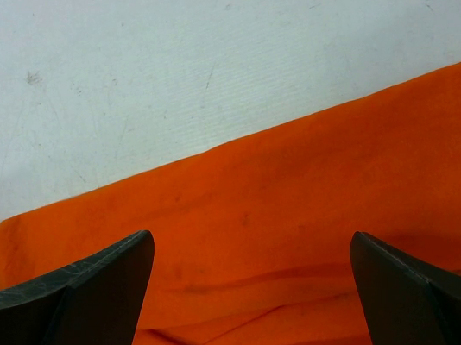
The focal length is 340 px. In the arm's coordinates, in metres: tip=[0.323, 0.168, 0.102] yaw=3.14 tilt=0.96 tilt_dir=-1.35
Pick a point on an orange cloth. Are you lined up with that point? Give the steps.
Orange cloth: at (418, 164)
Where the gripper would land if lowered straight down: (288, 225)
Error right in the picture ≈ 0.085 m
Error up in the picture ≈ 0.041 m
Picture right, in the arm's axes = (cos(yaw), sin(yaw)) = (cos(3.14), sin(3.14)) = (-1.000, 0.002)
Picture up, in the arm's axes = (-sin(yaw), cos(yaw)) = (-0.002, -1.000)
Move = error right × picture right + error up × picture up = 0.085 × (-1.000, 0.002) + 0.041 × (-0.002, -1.000) = (-0.085, -0.041) m
Target = tip + move = (0.323, 0.168) + (-0.085, -0.041) = (0.238, 0.127) m
Distance to move = √((-0.085)² + (-0.041)²) = 0.094 m
Lined up (within 0.02 m)? 0.094 ≥ 0.02, so no
